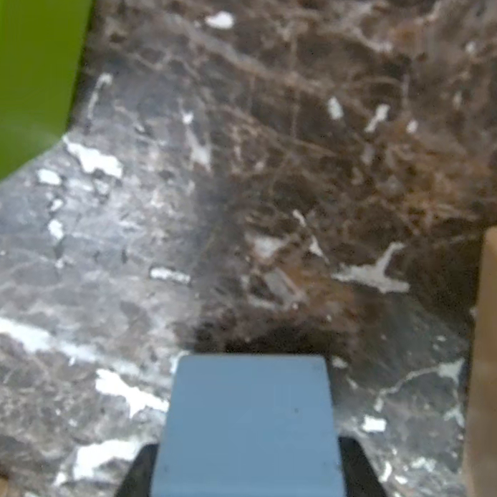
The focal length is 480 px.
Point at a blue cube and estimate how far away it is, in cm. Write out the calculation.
Position in the image: (248, 489)
Edges: (152, 483), (344, 487)
Size in pixels = √((344 - 152)² + (487 - 483)²) = 192 px
True size ≈ 3.0 cm
Distance = focal length × true size / size in pixels = 480 × 3.0 / 192 = 7.5 cm
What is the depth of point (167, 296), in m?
0.101
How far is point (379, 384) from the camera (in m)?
0.105
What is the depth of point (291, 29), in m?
0.080
